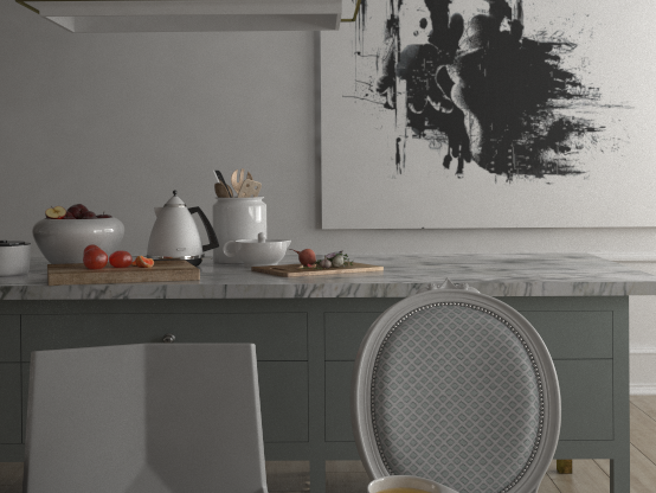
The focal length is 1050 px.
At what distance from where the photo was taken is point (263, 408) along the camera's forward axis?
9.48ft

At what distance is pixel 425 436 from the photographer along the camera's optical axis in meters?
1.80

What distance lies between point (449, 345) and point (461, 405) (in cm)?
10

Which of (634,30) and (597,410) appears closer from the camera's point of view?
(597,410)

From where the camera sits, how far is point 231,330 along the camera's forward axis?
2872 mm

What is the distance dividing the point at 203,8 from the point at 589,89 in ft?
7.18

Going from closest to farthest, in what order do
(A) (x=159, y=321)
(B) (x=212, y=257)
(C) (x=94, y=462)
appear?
(C) (x=94, y=462) < (A) (x=159, y=321) < (B) (x=212, y=257)

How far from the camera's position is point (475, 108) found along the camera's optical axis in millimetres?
4641

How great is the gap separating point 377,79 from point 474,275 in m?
1.88

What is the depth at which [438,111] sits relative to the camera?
15.2ft

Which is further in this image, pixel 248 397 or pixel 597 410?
pixel 597 410

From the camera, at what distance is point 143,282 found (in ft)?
9.23

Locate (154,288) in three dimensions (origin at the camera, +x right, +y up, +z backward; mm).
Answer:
(-456, -110, -2767)

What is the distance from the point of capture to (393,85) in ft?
15.2

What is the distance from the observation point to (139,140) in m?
4.68

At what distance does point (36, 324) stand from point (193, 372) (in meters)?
1.24

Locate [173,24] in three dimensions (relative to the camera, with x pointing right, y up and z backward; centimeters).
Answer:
(-52, 74, -346)

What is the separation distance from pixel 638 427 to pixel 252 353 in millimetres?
2808

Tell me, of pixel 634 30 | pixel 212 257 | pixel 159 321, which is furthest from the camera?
pixel 634 30

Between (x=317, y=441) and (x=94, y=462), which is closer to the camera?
(x=94, y=462)

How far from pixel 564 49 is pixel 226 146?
1.56m

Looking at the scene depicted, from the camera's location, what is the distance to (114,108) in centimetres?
466

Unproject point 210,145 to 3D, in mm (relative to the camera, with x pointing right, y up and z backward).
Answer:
(-529, 454, -4682)
